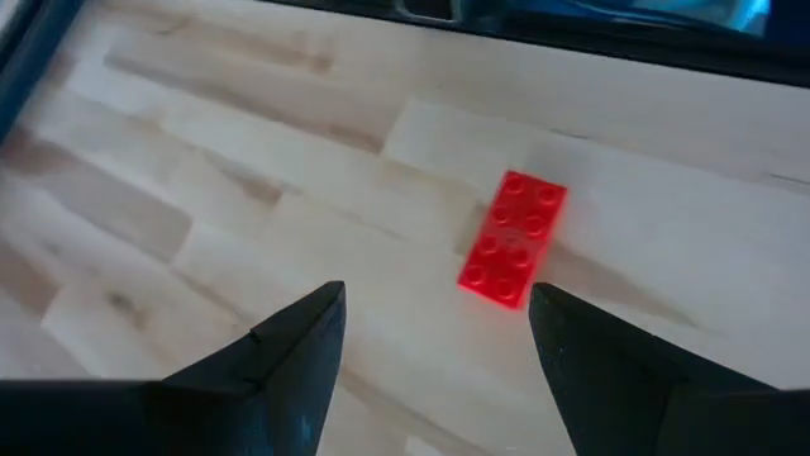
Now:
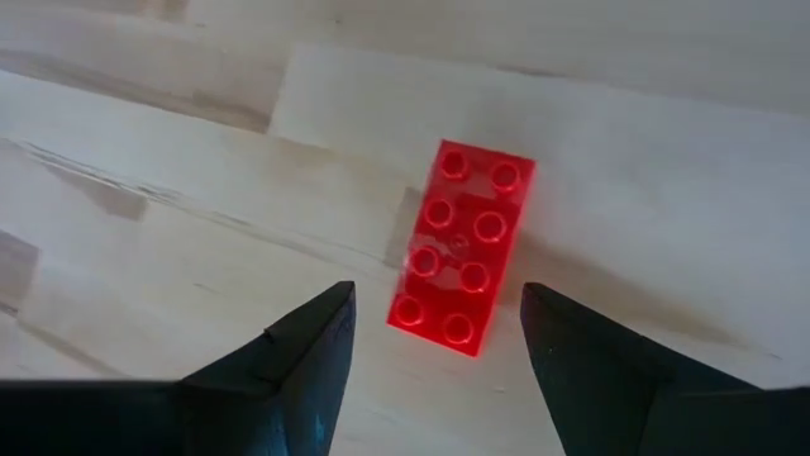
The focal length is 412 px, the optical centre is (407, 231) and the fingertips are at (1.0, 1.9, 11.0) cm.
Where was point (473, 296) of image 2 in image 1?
[518, 268]
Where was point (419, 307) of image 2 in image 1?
[481, 273]
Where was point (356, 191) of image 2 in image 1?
[439, 200]
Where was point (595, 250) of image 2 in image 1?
[603, 253]
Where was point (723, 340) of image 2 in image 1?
[683, 320]
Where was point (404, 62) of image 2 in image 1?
[485, 118]
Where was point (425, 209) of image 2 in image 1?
[492, 211]
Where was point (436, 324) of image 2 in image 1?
[490, 286]
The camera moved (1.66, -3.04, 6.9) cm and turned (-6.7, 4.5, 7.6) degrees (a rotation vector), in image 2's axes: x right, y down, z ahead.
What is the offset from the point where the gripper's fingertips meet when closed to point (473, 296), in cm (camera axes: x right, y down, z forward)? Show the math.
In image 1: (518, 268)
Lens distortion: small
Without the rotation = (518, 268) rotated by (6.7, -4.5, -7.6) degrees = (485, 207)
Disparity in y = 207 - 296 = -89 px
Pixels from centre = 207 - 231 = -24 px
Depth = (focal length * move down - pixels from centre * move ahead) / disparity = (412 * (-3.04) - (-24) * 6.9) / (-89) = (-1252.48 - (-165.6)) / (-89) = -1086.88 / (-89) = 12.2 cm
Right of the camera = (x - centre x) * depth / focal length = (473 - 407) * 12.2 / 412 = 2.0 cm
Down from the camera = (y - centre y) * depth / focal length = (296 - 231) * 12.2 / 412 = 1.9 cm
Offset = (right, down, depth) - fingertips = (2.0, 1.9, 12.2) - (1.0, 1.9, 11.0) = (1.0, 0.0, 1.2) cm
Would closing now pinch that exact spot? maybe
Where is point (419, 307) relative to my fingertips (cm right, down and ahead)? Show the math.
In image 1: (481, 273)
Lens distortion: small
Without the rotation = (481, 273) rotated by (6.7, -4.5, -7.6) degrees = (449, 217)
Disparity in y = 217 - 307 = -90 px
Pixels from centre = 217 - 231 = -14 px
Depth = (focal length * move down - pixels from centre * move ahead) / disparity = (412 * (-3.04) - (-14) * 6.9) / (-90) = (-1252.48 - (-96.6)) / (-90) = -1155.88 / (-90) = 12.8 cm
Right of the camera = (x - centre x) * depth / focal length = (419 - 407) * 12.8 / 412 = 0.4 cm
Down from the camera = (y - centre y) * depth / focal length = (307 - 231) * 12.8 / 412 = 2.4 cm
Offset = (right, down, depth) - fingertips = (0.4, 2.4, 12.8) - (1.0, 1.9, 11.0) = (-0.6, 0.5, 1.8) cm
Would closing now pinch that exact spot? no
